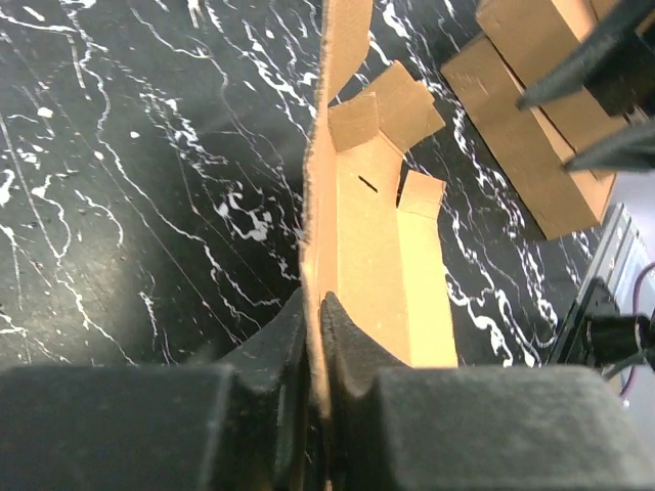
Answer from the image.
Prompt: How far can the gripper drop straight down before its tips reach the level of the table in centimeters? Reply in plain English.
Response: The drop is 13.2 centimetres.

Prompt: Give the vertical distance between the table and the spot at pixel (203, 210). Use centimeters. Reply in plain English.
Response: It's 0.0 centimetres up.

